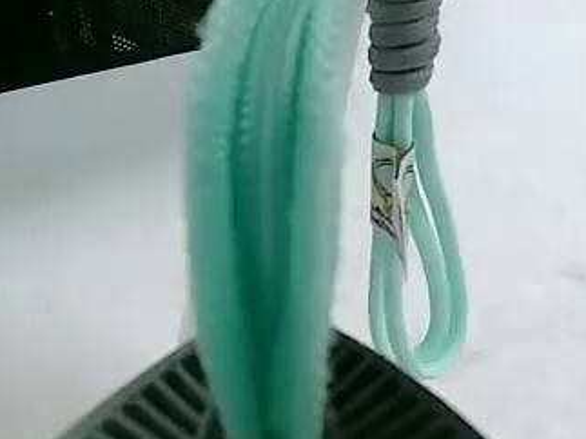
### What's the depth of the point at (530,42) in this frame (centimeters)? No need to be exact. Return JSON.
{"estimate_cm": 46}

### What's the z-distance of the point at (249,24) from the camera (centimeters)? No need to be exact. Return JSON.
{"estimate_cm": 11}

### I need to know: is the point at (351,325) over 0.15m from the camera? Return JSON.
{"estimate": true}

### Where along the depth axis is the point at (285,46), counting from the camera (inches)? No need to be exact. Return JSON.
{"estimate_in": 4}

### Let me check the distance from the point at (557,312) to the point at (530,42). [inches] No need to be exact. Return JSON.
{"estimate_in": 8}

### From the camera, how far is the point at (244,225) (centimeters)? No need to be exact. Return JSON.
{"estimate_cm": 10}

